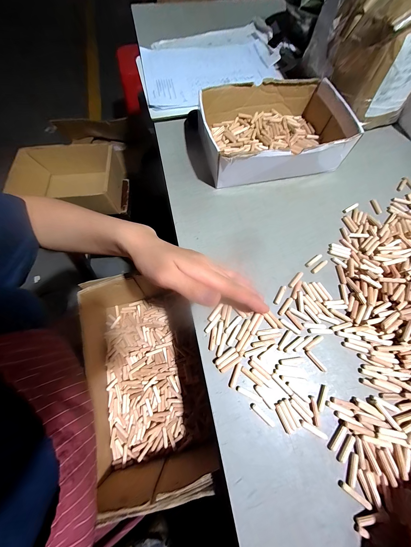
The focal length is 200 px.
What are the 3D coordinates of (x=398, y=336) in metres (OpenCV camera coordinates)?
(0.243, 0.079, 0.252)

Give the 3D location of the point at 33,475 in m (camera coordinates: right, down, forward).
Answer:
(-0.148, 0.173, 0.171)

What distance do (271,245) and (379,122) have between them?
364 millimetres

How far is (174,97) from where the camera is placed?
1.331ft

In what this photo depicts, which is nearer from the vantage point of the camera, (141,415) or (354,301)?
(354,301)

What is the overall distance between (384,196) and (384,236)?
101 millimetres

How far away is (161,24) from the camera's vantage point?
59.0 centimetres

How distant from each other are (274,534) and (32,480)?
227 mm

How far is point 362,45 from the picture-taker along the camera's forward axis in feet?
1.002

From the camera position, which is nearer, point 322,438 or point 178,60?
point 322,438

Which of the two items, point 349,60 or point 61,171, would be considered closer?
point 349,60

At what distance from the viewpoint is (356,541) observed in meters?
0.190

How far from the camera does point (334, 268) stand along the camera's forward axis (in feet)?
0.959

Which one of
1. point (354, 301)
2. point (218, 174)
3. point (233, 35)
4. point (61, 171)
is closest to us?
point (354, 301)

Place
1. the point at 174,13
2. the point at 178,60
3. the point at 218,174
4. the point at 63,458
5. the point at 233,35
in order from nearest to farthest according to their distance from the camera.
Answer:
the point at 63,458
the point at 218,174
the point at 178,60
the point at 233,35
the point at 174,13

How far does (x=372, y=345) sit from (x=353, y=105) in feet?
1.370

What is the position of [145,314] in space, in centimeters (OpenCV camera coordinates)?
(-12.3, 8.3, 40.7)

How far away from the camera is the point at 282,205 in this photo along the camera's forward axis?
341 mm

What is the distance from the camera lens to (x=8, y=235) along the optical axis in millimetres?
243

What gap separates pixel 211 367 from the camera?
24.4 centimetres

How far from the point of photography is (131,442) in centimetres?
32.5

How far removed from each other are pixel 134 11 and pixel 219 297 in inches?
34.53

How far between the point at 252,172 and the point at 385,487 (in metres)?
0.410
